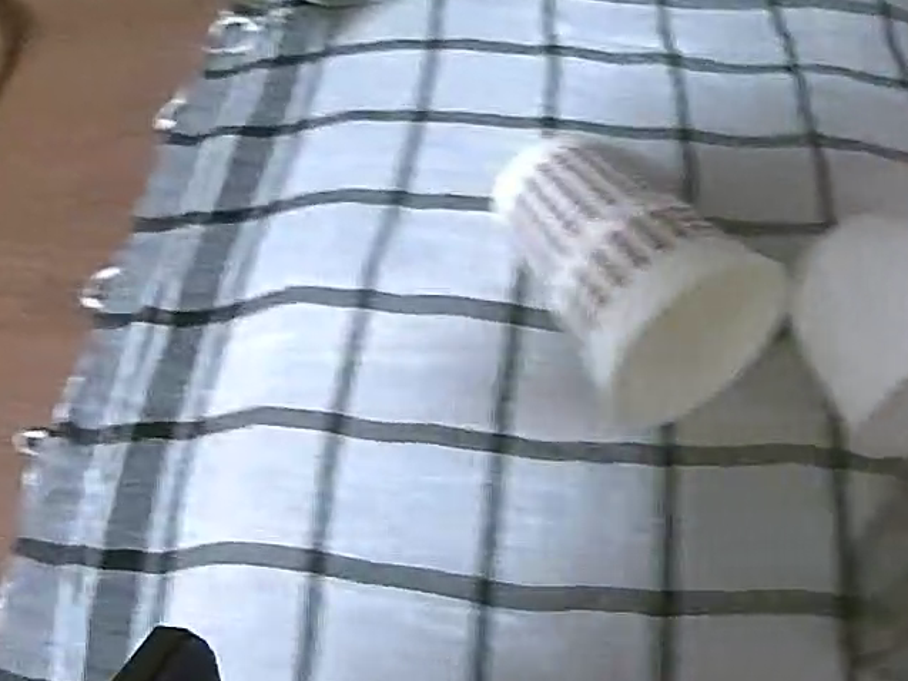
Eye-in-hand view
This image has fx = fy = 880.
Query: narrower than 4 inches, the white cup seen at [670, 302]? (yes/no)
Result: yes
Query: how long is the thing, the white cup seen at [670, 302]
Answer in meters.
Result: 0.10 meters
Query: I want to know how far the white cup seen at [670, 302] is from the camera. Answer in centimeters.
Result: 26 centimeters
